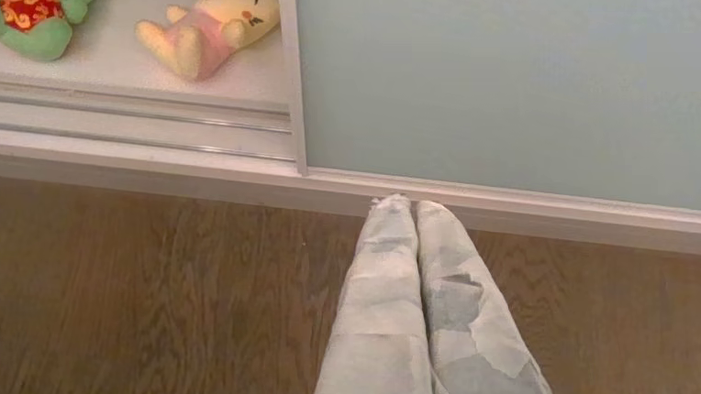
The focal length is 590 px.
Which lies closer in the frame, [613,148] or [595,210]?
[613,148]

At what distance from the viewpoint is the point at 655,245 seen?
744 millimetres

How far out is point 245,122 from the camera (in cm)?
73.5

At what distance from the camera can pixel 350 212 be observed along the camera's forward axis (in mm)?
746

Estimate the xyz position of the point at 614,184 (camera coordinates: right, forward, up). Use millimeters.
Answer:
(291, 653, 13)

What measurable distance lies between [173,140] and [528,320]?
478mm

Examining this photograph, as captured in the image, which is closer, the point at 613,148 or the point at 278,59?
the point at 613,148

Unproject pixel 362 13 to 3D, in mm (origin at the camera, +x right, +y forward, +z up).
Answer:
(9, 483, 145)

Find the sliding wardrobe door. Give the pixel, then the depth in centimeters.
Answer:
(592, 63), 50.4 centimeters

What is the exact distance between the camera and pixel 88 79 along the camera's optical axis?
745 mm

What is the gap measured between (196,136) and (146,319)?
0.225 m

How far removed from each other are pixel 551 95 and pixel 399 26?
0.158m

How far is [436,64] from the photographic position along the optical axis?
0.524 m

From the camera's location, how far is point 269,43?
0.771 metres

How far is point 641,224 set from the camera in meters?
0.700

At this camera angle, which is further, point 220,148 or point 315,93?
point 220,148

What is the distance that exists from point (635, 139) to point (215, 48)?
47.4 centimetres

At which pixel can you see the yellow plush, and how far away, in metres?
(211, 21), 0.712 metres

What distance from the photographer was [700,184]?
63.7 centimetres
